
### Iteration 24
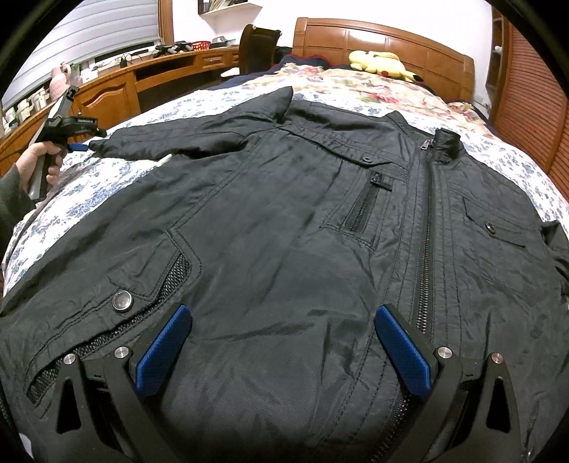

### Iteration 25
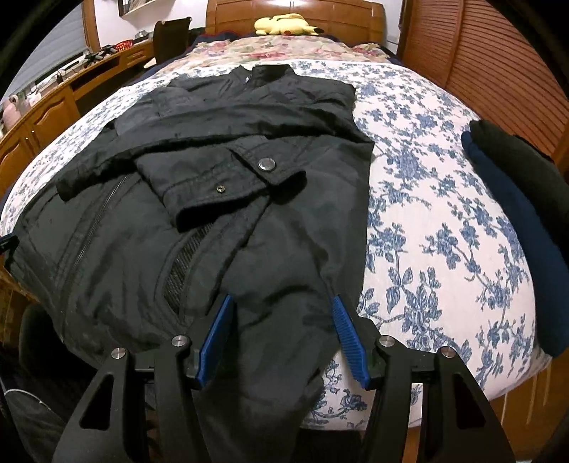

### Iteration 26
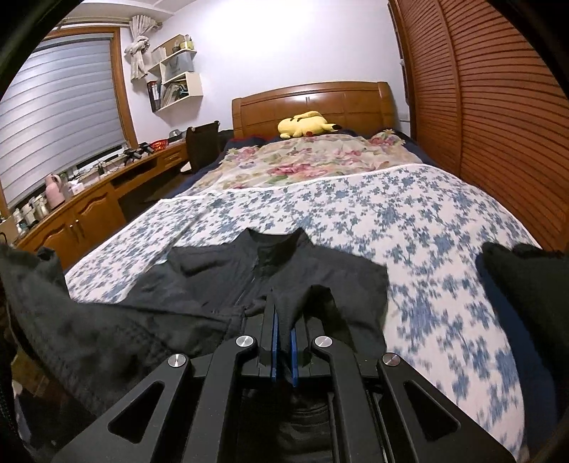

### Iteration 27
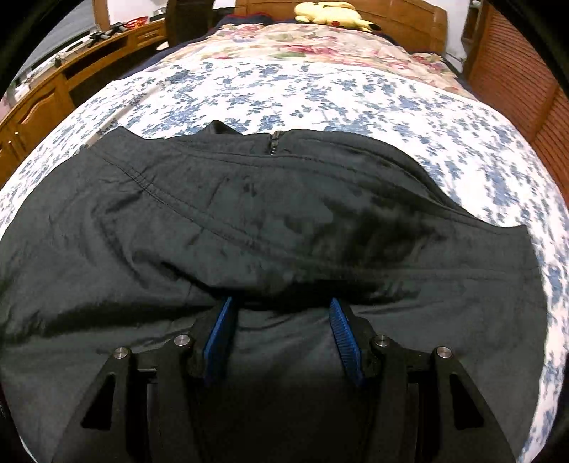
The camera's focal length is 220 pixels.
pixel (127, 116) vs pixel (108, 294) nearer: pixel (108, 294)
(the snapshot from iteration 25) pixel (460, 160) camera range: 9.5 in
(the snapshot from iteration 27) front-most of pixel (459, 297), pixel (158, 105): pixel (459, 297)
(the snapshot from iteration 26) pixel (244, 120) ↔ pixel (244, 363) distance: 74.4 in
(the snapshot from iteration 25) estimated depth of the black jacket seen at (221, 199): 5.9 in
